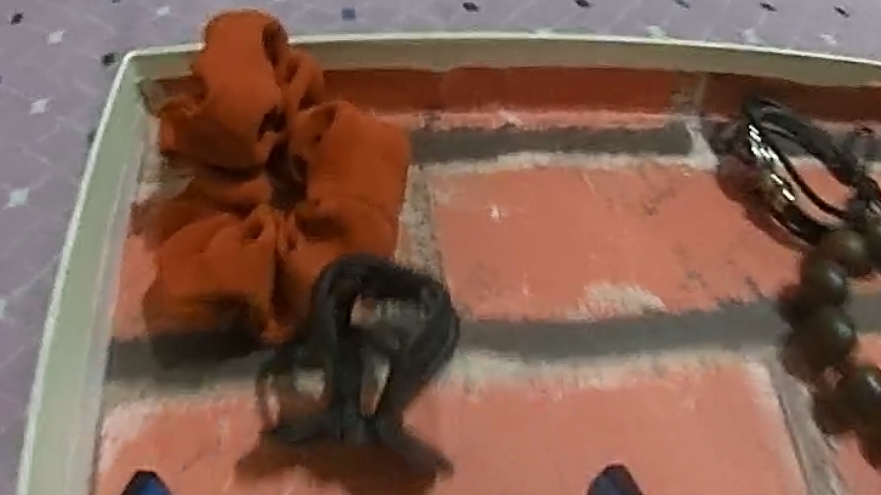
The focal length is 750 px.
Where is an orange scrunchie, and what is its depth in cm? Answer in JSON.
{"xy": [296, 186], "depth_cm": 20.5}
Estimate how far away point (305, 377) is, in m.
0.20
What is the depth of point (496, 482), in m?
0.18
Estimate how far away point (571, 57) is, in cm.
24.9
